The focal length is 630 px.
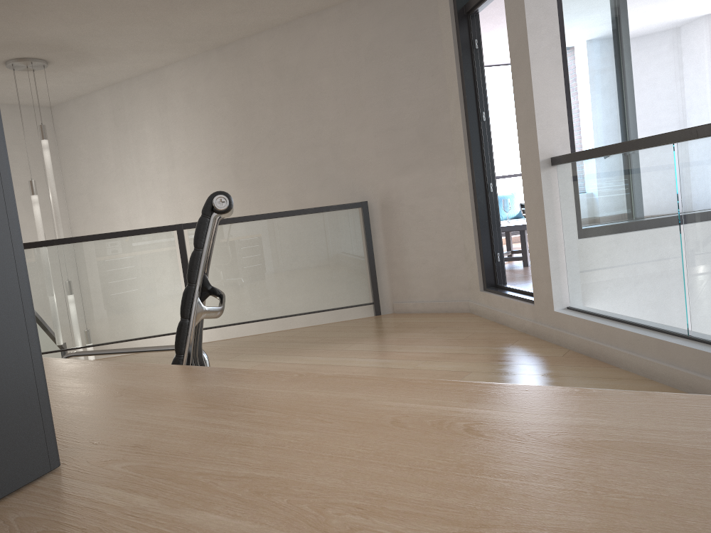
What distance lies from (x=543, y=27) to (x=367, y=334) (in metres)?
2.41

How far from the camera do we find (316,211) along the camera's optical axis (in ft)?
17.6

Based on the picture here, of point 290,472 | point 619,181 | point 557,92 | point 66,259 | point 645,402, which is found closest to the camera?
point 290,472

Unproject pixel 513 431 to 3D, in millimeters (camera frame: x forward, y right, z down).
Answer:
(489, 122, 128)

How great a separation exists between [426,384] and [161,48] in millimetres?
6148

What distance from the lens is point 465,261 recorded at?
16.7ft

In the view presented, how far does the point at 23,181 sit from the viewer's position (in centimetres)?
761

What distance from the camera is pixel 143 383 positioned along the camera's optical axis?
0.80 meters

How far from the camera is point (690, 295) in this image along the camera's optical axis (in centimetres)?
272

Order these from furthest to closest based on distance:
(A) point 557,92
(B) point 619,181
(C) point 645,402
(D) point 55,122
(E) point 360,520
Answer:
1. (D) point 55,122
2. (A) point 557,92
3. (B) point 619,181
4. (C) point 645,402
5. (E) point 360,520

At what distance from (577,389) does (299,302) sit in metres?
4.88

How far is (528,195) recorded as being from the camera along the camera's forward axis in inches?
152

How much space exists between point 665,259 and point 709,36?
203cm

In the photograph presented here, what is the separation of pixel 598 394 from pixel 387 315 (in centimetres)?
490

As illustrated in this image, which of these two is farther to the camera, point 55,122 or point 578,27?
point 55,122

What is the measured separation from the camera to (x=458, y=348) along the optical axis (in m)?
3.95

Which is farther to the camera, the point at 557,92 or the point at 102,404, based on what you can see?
the point at 557,92

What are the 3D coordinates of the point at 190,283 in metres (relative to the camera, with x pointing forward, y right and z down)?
(1.01, -0.27, 0.03)

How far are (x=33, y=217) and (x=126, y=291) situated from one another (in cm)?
340

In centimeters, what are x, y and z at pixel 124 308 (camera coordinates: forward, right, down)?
(513, -188, 34)

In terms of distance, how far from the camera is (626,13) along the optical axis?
3894mm

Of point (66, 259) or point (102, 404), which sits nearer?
point (102, 404)

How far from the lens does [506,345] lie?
388cm
